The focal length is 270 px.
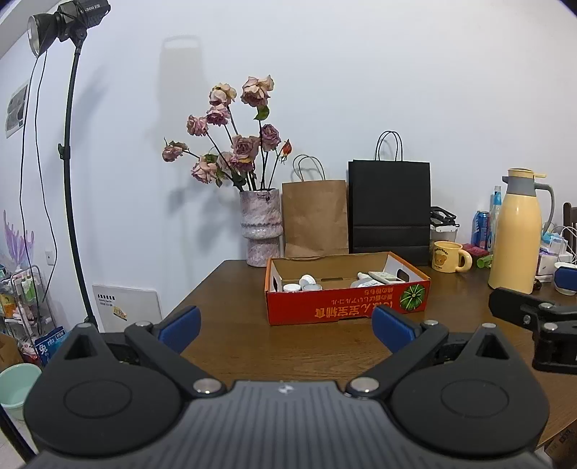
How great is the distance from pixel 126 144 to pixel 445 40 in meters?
1.389

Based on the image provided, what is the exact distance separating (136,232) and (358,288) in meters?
0.942

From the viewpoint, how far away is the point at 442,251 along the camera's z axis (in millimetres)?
713

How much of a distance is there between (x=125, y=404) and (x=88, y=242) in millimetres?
1376

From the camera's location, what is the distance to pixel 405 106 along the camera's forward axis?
800 mm

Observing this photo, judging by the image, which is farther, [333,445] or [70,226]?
[70,226]

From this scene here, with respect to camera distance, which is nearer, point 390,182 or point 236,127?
point 390,182

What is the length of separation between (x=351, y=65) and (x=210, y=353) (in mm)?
961

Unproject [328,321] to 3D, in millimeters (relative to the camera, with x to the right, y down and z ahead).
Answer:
(79, 155, 500)

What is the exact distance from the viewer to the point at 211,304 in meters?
0.594

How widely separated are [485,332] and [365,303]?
1.409ft

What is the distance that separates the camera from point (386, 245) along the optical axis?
0.799 m

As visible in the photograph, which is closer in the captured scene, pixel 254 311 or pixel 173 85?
pixel 254 311

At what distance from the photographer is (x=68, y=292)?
114.0 centimetres

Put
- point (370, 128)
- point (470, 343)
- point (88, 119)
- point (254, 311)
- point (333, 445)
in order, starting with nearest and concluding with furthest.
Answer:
point (333, 445) < point (470, 343) < point (254, 311) < point (370, 128) < point (88, 119)

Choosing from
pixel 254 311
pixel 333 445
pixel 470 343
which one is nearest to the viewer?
pixel 333 445

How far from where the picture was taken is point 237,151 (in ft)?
2.251

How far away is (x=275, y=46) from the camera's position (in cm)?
79.6

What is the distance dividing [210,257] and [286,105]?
624mm

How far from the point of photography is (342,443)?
0.041m

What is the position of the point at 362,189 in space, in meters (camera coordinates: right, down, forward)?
(0.226, -0.155, 0.781)

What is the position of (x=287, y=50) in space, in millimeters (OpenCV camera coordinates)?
(1, -688, 797)

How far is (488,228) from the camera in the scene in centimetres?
80.3
